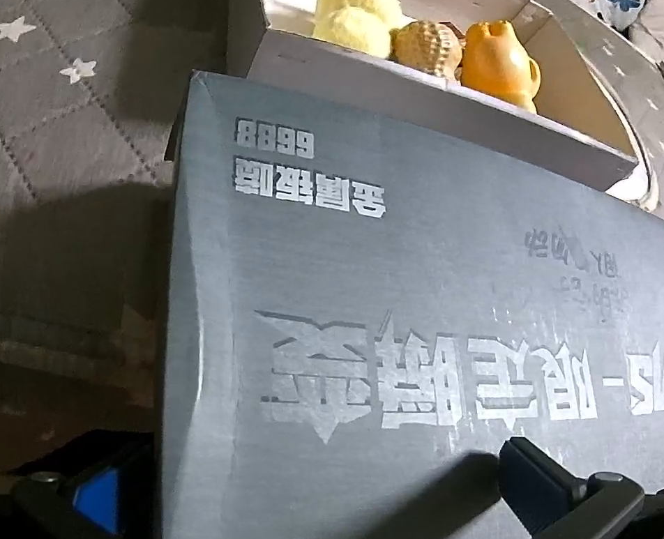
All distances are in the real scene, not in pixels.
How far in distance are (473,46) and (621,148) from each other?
0.13 metres

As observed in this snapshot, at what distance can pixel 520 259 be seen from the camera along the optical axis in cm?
17.0

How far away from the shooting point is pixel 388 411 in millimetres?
127

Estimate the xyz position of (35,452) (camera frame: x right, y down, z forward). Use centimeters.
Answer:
(-10.5, 6.2, 15.4)

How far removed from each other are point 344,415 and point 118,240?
13.4 cm

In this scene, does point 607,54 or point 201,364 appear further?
point 607,54

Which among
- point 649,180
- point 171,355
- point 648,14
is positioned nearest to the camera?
point 171,355

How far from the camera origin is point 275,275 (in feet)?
0.42

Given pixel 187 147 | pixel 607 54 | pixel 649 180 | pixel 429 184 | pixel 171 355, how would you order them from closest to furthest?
pixel 171 355, pixel 187 147, pixel 429 184, pixel 649 180, pixel 607 54

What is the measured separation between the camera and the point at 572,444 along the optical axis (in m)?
0.15

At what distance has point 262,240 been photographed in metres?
0.13

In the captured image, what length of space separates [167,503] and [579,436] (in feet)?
0.42

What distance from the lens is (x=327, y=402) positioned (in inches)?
4.78

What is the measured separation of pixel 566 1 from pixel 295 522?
83.2 cm

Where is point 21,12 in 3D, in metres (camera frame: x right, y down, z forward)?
(-0.183, -0.159, 0.244)

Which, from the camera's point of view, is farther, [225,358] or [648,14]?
[648,14]

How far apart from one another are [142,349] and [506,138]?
0.22 meters

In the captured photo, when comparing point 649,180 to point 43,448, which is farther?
point 649,180

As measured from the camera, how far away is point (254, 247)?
13.1cm

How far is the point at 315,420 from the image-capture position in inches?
4.67

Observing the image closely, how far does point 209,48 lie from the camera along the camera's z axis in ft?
0.94

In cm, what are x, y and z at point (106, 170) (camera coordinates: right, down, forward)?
(-10.2, -4.7, 21.9)

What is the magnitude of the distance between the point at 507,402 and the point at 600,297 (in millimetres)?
71
